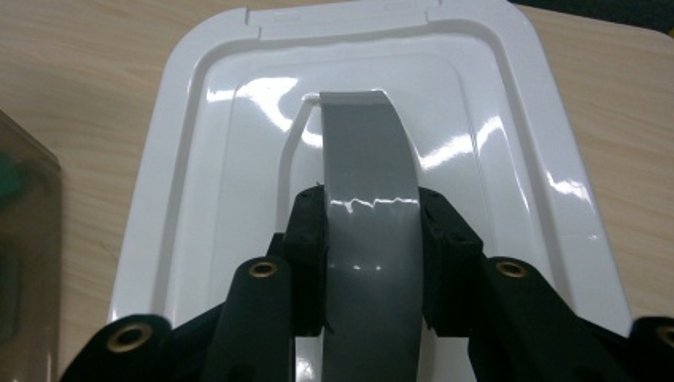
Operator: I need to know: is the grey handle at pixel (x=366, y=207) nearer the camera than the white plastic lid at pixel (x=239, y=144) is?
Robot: yes
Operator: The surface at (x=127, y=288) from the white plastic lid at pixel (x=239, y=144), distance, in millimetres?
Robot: approximately 75 millimetres
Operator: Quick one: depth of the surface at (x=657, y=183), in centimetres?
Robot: approximately 22.1 centimetres
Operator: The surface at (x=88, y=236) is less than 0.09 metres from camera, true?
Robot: no
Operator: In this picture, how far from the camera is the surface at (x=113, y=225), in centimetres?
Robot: approximately 22.3 centimetres
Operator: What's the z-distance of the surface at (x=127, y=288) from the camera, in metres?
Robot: approximately 0.119 metres
